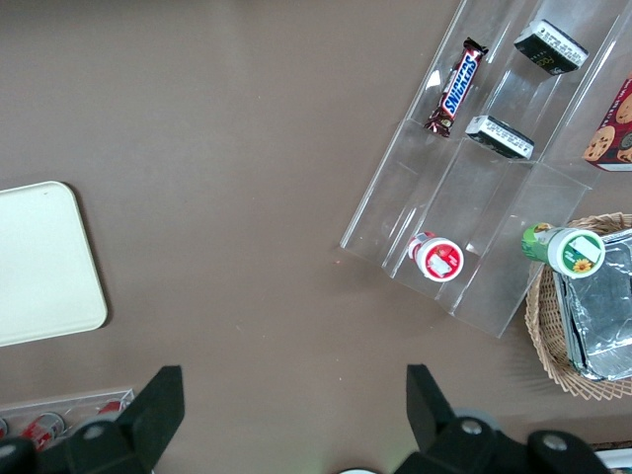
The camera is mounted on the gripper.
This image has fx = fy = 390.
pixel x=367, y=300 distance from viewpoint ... 64.6 centimeters
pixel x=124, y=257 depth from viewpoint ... 63.4 centimeters
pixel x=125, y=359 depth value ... 66.6 centimeters
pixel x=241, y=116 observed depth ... 59.6 centimeters
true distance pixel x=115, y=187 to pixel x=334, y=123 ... 35.6 centimeters
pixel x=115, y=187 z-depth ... 61.6 centimeters
